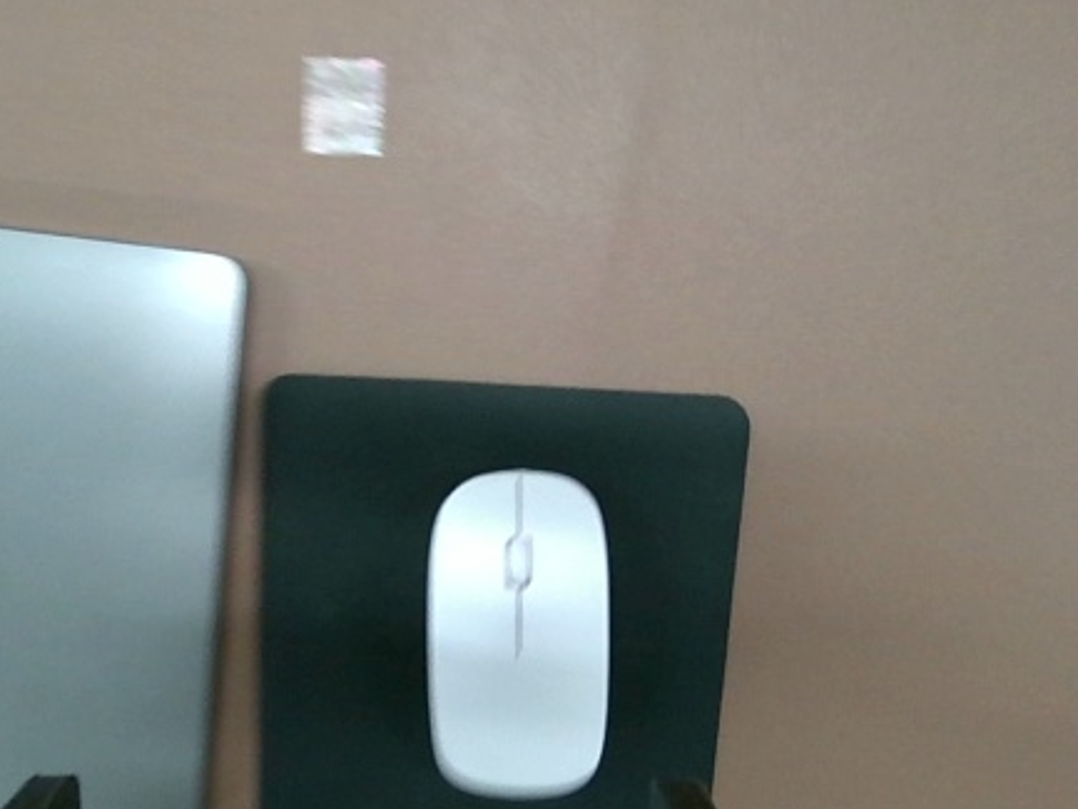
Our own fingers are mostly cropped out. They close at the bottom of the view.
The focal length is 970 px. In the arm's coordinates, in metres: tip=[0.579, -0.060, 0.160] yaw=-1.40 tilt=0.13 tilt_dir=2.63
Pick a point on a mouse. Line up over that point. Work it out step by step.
Mouse: at (516, 561)
Going straight down, the gripper lands at: (437, 533)
Offset right in the image ≈ 0.026 m
Offset up in the image ≈ -0.009 m
Image right, in the arm's axes = (cos(yaw), sin(yaw)) = (cos(-1.40), sin(-1.40)) = (0.170, -0.985)
Image up, in the arm's axes = (-sin(yaw), cos(yaw)) = (0.985, 0.170)
Move = offset right * image right + offset up * image up = 0.026 * (0.170, -0.985) + (-0.009) * (0.985, 0.170) = (-0.004, -0.027) m
Goal = tip + move = (0.579, -0.060) + (-0.004, -0.027) = (0.575, -0.087) m
Distance to move = sqrt((-0.004)^2 + (-0.027)^2) = 0.027 m
Lined up to begin with (within 0.02 m)? 0.027 >= 0.02, so no
